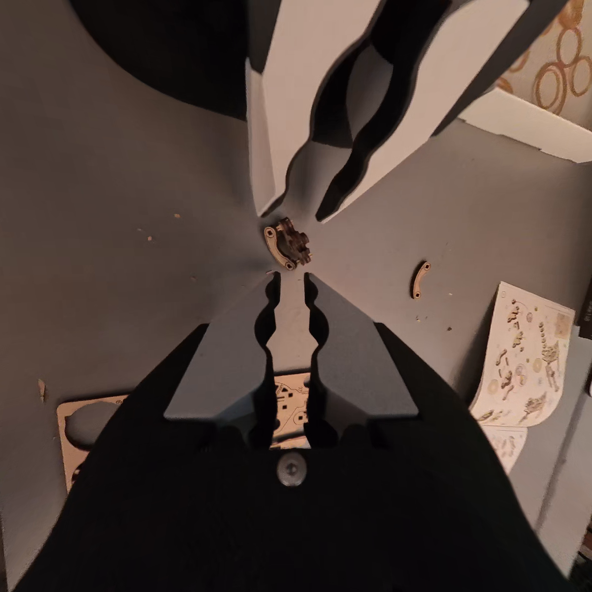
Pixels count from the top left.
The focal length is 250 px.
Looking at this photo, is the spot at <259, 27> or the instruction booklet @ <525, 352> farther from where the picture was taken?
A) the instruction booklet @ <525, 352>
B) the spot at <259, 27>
A
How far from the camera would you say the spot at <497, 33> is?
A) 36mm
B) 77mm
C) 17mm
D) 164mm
B
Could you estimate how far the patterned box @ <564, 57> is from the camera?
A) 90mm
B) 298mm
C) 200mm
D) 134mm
C
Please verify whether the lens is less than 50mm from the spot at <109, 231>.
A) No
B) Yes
A
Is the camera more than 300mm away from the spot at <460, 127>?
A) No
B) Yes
A
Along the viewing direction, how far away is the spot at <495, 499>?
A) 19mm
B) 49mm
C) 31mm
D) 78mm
B
